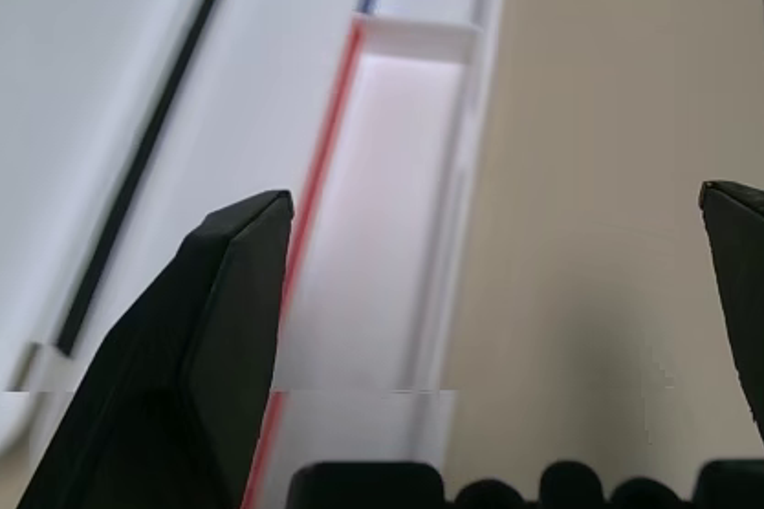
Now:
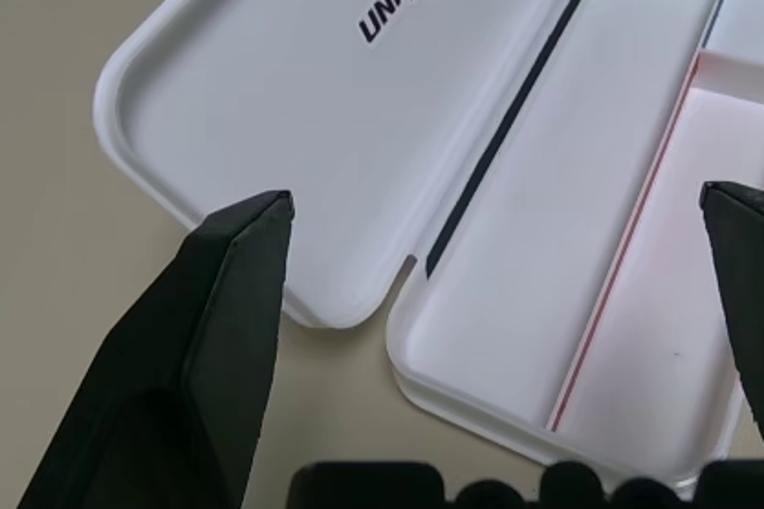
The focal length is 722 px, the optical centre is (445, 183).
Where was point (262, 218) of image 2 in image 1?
on the gripper
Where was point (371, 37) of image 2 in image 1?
out of view
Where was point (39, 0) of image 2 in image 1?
out of view
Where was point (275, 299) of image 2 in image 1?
on the gripper
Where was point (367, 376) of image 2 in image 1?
[11, 501]
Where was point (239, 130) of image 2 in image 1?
out of view
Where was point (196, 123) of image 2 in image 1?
out of view
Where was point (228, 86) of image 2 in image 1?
out of view
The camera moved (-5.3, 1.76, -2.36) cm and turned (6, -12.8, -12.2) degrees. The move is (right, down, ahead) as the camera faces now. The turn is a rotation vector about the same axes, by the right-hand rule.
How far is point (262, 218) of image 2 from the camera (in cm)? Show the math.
Match in image 1: it moves with the camera, so can't triangulate
Estimated depth ≈ 10.9 cm
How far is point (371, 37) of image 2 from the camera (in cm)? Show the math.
Match in image 1: out of view, so can't triangulate
Estimated depth ≈ 20.3 cm
